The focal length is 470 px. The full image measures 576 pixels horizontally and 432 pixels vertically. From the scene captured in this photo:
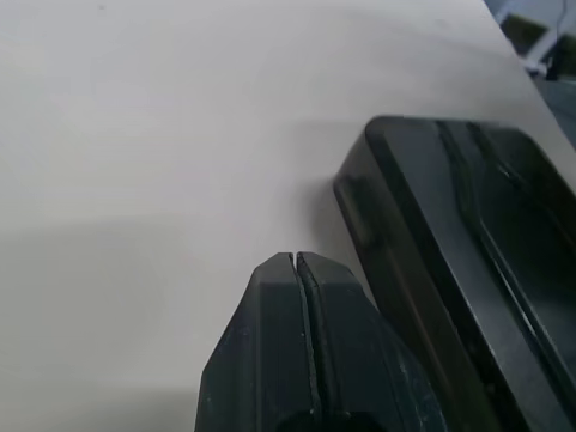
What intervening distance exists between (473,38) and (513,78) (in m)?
0.035

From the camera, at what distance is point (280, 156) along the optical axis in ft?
0.562

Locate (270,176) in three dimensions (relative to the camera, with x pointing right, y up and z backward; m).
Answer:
(-0.006, 0.013, -0.164)

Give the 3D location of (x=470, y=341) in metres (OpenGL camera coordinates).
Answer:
(0.044, -0.031, -0.119)

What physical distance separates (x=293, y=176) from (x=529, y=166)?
84mm

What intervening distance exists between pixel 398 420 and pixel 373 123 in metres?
0.119

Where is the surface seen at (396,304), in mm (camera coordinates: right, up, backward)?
(31, -26, -139)

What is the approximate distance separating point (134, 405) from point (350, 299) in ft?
0.194

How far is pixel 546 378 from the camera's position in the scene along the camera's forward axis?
11.7cm

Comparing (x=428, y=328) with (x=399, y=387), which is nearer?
(x=399, y=387)

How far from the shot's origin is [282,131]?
0.179 m

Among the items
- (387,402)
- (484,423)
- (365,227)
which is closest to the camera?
(387,402)

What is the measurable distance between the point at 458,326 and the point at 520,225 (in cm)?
5.0

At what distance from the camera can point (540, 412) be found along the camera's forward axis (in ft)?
0.362

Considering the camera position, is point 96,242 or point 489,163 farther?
point 489,163

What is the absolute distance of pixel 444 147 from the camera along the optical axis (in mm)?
165

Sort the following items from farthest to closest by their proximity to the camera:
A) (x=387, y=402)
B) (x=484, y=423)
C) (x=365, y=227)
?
(x=365, y=227) > (x=484, y=423) > (x=387, y=402)

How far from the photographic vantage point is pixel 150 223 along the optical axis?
5.27 inches

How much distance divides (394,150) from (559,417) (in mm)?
85

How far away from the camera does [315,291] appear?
74 millimetres

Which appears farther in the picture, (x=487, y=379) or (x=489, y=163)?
(x=489, y=163)

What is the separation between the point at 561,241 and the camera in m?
0.156

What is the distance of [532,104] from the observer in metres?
0.270
